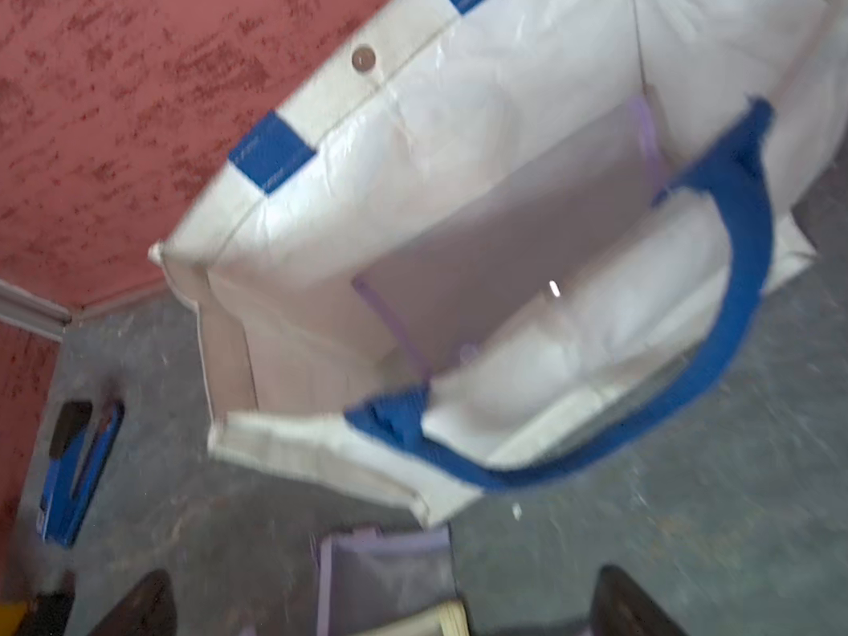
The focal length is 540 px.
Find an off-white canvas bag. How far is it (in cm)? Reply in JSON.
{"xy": [529, 101], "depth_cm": 33.9}
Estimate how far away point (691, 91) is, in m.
0.301
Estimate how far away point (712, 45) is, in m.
0.261
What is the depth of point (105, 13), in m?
0.394
